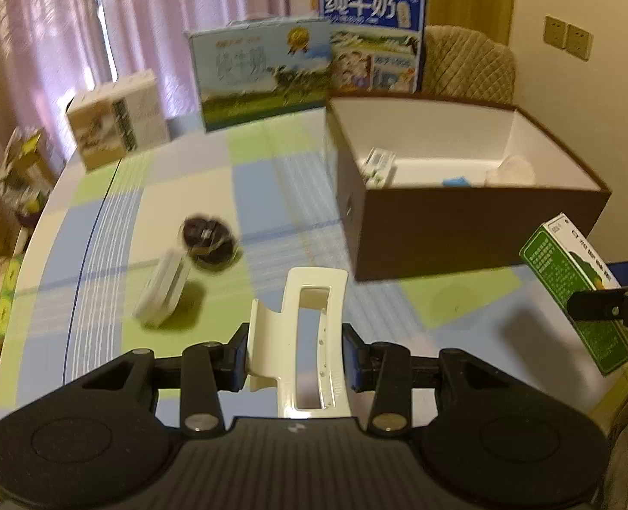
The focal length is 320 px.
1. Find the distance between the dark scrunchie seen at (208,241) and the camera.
33.0 cm
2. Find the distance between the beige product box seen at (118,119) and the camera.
46.4 cm
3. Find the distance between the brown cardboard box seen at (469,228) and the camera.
28.7 cm
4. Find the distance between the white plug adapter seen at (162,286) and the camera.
25.9 cm
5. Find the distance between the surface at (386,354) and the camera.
9.7 cm
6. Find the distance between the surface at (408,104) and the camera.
43.1 cm
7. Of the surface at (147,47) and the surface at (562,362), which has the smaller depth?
the surface at (562,362)
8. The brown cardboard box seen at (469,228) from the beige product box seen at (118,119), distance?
57.5 cm
